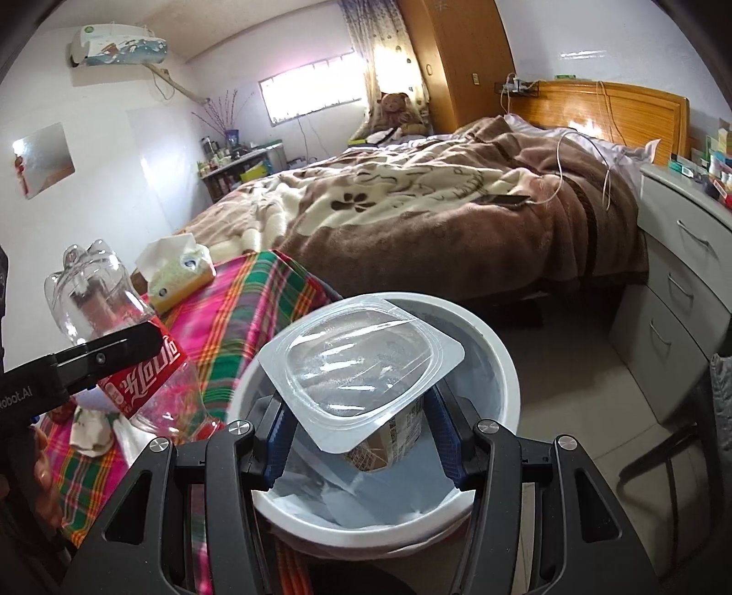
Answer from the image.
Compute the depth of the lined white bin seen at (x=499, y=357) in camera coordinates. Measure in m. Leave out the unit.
0.198

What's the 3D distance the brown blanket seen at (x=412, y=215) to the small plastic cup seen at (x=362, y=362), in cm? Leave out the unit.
58.2

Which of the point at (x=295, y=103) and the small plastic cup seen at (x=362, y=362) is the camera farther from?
point at (x=295, y=103)

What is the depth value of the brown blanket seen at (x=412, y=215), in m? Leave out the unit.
0.621

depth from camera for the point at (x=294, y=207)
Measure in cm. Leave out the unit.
87.0

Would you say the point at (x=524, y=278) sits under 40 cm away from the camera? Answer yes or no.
No.

